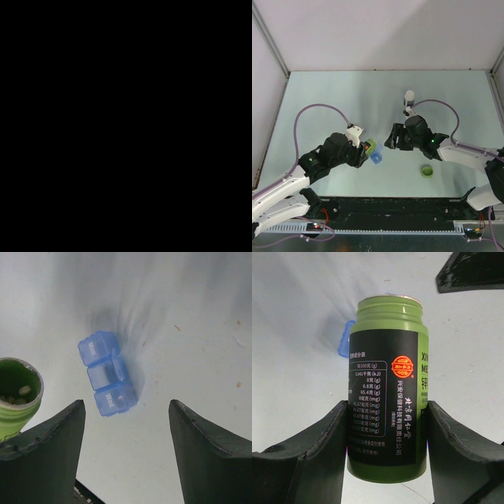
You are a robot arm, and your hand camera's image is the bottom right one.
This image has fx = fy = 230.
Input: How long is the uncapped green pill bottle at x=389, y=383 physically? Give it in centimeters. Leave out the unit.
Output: 10.1
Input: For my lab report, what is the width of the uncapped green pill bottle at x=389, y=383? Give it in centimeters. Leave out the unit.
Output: 4.6
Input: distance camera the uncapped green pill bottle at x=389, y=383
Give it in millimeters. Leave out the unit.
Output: 119
